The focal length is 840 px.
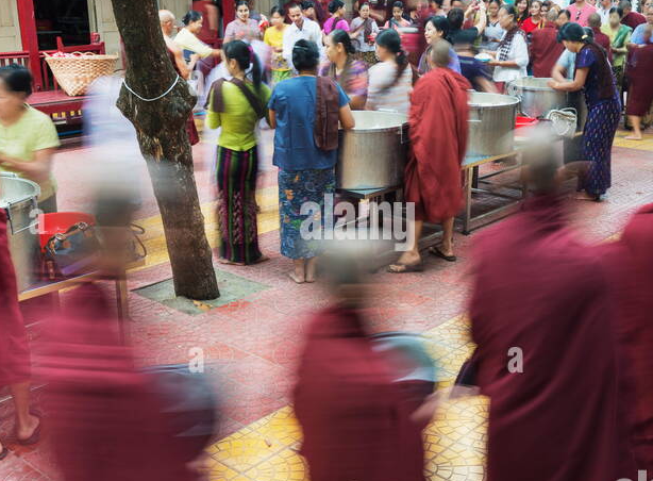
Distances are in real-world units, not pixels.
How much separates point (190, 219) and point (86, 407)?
397cm

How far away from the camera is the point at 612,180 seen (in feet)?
32.8

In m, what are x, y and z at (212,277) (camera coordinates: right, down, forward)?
(-0.86, 0.28, 6.37)

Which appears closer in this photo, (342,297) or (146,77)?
(342,297)

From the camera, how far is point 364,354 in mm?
2378

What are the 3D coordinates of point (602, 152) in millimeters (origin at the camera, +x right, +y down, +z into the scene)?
(2980, -943, 8984)

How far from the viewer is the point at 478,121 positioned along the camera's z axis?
7668 mm

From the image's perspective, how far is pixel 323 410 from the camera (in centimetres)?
239

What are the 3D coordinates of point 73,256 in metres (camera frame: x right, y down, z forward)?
(-1.46, 0.10, 4.92)

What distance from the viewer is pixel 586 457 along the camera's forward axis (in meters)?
2.74

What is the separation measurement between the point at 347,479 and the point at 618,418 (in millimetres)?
992

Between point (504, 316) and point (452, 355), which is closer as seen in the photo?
point (504, 316)

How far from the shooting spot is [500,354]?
2743 mm

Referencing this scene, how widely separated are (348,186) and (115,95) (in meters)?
4.29

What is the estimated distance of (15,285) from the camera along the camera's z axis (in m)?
4.21

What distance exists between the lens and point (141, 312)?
6152 mm

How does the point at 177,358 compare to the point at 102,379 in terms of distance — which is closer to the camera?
the point at 102,379

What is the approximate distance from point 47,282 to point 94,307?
272 cm

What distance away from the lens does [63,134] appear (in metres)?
12.1

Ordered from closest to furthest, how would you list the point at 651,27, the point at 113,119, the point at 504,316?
the point at 504,316, the point at 113,119, the point at 651,27

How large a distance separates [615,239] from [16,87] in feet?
11.4

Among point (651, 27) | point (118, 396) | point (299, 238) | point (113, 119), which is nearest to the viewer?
point (118, 396)

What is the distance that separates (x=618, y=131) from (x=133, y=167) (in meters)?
11.3
